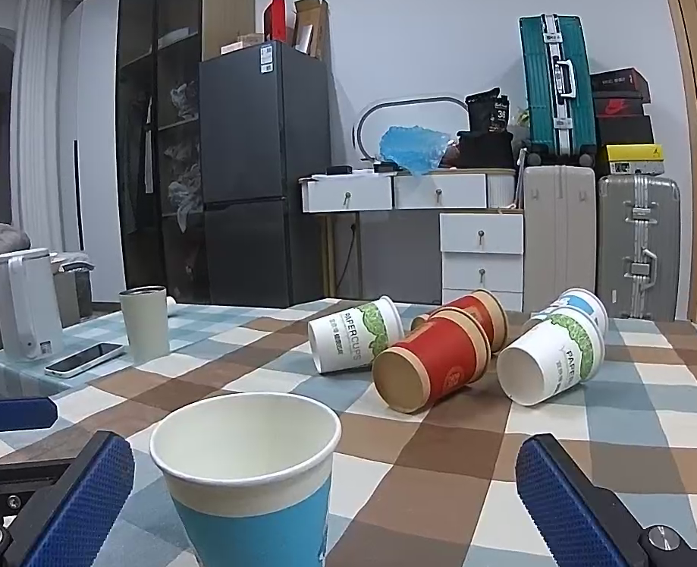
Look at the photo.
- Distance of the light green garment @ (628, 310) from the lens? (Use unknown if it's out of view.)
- unknown
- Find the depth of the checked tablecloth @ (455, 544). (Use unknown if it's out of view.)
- Around 8.0 inches
